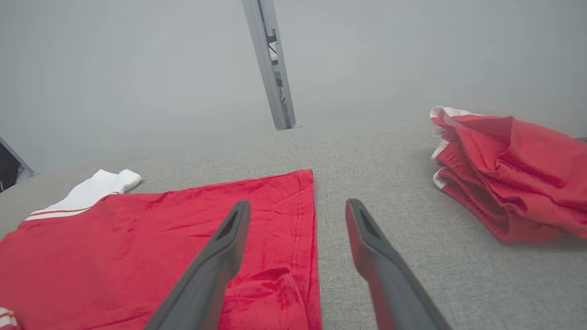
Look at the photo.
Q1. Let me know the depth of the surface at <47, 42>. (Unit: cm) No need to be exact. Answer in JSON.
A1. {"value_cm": 66}

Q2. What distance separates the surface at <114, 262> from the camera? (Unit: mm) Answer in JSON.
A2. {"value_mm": 236}

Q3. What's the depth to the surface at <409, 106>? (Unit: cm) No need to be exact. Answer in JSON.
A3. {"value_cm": 71}

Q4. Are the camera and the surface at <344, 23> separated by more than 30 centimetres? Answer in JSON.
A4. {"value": true}

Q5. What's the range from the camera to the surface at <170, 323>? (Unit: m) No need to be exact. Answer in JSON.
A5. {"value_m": 0.05}

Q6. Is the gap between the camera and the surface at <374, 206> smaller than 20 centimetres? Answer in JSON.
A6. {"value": false}

